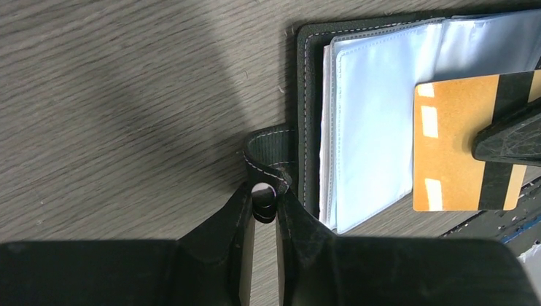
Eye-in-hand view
1. Compute the depth of the open wallet at column 308, row 84 in camera coordinates. [millimetres]
about 127 millimeters
2. Looking at this photo, is the tan-orange card at column 450, row 146 or the sleeve at column 368, row 120 farther from where the picture was taken?
the tan-orange card
3. What's the spatial distance between the open wallet at column 308, row 84 and the spot at column 94, row 37 (millimetres)?
about 77 millimeters
4. How do the spot at column 20, row 226 and the spot at column 94, row 37 compare, which is closer to the camera?
the spot at column 94, row 37
5. I want the one farther from the camera, the spot at column 156, row 1 or the spot at column 172, row 188.
the spot at column 172, row 188
